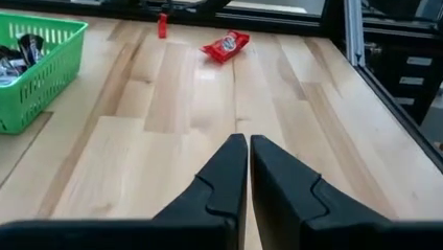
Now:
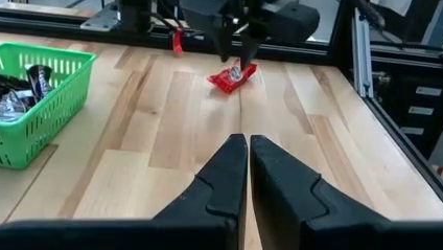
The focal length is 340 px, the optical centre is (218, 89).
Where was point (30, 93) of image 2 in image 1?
[23, 62]
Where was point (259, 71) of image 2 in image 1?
[252, 42]
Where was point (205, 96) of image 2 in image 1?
[198, 66]
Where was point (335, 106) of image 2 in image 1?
[328, 75]
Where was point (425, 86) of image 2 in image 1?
[416, 56]
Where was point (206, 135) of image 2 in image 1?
[200, 102]
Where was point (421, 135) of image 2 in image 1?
[412, 105]
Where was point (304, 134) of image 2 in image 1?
[298, 100]
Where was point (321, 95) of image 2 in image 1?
[314, 65]
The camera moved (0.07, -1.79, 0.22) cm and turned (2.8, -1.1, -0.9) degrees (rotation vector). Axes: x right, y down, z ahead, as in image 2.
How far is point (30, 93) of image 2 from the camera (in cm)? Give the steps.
Same point in image 1: (23, 62)
Lens distortion: small
With the camera's turn undone = (23, 62) rotated by (-2.8, 1.1, 0.9) degrees = (32, 76)
Parallax in y = 76 − 93 = -17 px
Pixels from centre = 76 − 89 = -13 px
Depth = (focal length × move down − pixels from centre × move ahead) / parallax = (340 × (-1.79) − (-13) × 0.22) / (-17) = (-608.6 − (-2.86)) / (-17) = -605.74 / (-17) = 35.6 cm
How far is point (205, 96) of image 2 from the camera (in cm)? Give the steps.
Same point in image 1: (198, 66)
Lens distortion: small
With the camera's turn undone = (198, 66) rotated by (-2.8, 1.1, 0.9) degrees = (205, 82)
Parallax in y = 82 − 96 = -14 px
Pixels from centre = 82 − 89 = -7 px
Depth = (focal length × move down − pixels from centre × move ahead) / parallax = (340 × (-1.79) − (-7) × 0.22) / (-14) = (-608.6 − (-1.54)) / (-14) = -607.06 / (-14) = 43.4 cm
